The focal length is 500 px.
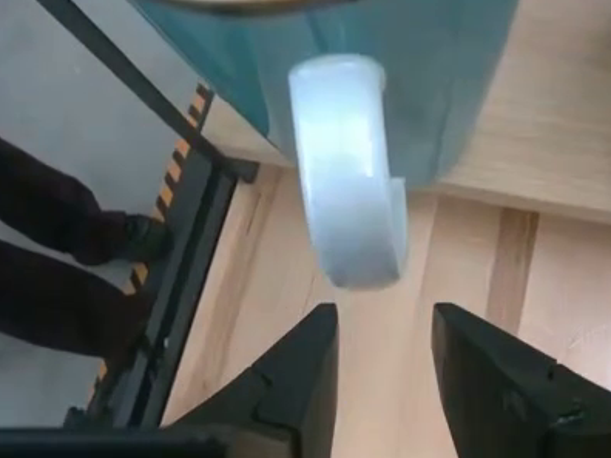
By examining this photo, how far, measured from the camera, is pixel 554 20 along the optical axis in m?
0.185

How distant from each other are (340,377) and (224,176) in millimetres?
112

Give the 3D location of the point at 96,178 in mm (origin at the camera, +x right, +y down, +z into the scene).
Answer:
(-484, -118, 1191)

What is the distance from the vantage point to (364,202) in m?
0.077

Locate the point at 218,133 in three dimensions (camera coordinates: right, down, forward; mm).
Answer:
(-36, -39, 209)

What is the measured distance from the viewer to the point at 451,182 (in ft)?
0.583

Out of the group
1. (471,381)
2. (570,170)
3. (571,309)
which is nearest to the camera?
(471,381)

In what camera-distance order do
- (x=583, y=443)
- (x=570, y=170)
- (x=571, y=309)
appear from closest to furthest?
1. (x=583, y=443)
2. (x=570, y=170)
3. (x=571, y=309)

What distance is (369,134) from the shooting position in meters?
0.078

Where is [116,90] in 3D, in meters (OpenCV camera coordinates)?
(-0.462, -0.341, 1.255)

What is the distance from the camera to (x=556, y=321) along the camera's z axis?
19.6 cm

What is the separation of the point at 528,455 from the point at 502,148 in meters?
0.136

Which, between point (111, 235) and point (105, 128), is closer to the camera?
point (111, 235)

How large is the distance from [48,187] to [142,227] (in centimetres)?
19.2

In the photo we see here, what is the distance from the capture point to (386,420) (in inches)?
8.00

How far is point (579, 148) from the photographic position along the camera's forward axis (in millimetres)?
170

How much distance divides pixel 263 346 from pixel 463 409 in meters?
0.150

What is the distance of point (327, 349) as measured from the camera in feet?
0.270

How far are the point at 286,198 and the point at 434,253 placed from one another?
0.246ft

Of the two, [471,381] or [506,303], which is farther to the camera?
[506,303]

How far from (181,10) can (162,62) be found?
1.290m

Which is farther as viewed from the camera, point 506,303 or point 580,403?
point 506,303

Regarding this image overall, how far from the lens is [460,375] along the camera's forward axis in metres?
0.085
